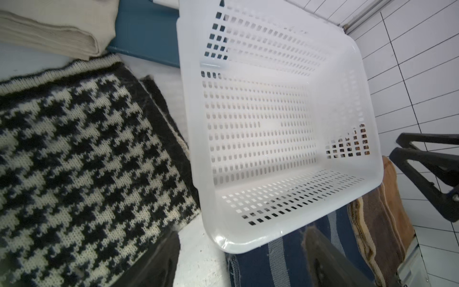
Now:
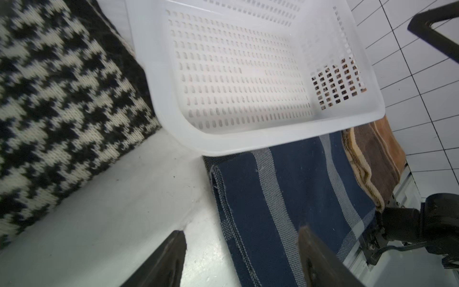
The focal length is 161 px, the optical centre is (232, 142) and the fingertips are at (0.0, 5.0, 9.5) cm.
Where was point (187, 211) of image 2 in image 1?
[207, 285]
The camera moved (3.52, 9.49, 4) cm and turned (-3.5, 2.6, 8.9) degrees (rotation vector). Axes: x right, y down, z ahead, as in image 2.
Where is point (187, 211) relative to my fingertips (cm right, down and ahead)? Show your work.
Match in image 1: (207, 285)
Lens distortion: small, but non-square pixels can throw off triangulation
Depth by eye ~ 18.6 cm
Right of the camera ~ -5.2 cm
Down from the camera ~ 7.5 cm
Offset = (right, down, depth) - fingertips = (-5.2, 7.5, 18.6) - (0.0, 5.0, 9.5) = (-5.2, 2.5, 9.1) cm
Would the fingertips close on that exact spot? no
